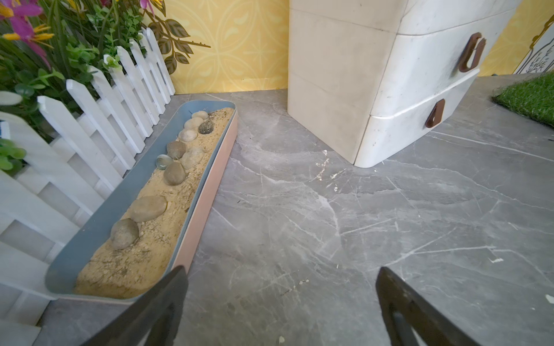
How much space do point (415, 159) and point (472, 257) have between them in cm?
13.5

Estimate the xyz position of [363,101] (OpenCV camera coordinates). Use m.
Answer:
(0.100, -0.073, 0.229)

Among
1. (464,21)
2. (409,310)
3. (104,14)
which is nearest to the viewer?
(409,310)

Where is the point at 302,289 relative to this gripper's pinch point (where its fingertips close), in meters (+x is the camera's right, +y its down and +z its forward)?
(0.021, 0.052, 0.080)

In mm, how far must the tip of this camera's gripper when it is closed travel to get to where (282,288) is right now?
96

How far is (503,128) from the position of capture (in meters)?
0.34

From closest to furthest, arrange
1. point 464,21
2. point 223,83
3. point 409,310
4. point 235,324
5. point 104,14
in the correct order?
point 409,310 → point 235,324 → point 464,21 → point 104,14 → point 223,83

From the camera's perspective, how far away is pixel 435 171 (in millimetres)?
270

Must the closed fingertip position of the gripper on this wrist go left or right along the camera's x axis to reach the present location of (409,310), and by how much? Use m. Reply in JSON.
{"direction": "right", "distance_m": 0.047}

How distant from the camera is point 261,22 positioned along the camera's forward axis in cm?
39.4

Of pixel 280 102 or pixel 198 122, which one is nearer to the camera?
pixel 198 122

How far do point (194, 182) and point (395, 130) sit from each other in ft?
0.83

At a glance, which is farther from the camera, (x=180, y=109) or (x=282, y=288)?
(x=180, y=109)

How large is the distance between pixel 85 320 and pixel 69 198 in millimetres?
105

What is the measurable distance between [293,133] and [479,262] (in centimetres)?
26.7

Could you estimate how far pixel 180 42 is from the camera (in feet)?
1.31

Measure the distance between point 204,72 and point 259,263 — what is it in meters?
0.41

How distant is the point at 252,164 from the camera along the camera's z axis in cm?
28.4

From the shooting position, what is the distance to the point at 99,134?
23.2cm

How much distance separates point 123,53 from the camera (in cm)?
27.7

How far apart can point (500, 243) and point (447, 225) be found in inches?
1.82

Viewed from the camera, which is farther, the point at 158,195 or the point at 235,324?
the point at 158,195

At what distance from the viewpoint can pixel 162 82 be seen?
0.39 m

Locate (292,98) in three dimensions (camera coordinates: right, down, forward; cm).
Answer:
(2.5, -11.7, 34.5)

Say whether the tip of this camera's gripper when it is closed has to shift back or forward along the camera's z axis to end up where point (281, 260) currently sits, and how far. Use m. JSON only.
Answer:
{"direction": "forward", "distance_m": 0.097}

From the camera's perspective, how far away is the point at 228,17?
0.38 m

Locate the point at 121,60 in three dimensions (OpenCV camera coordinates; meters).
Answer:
(-0.224, -0.144, 0.275)
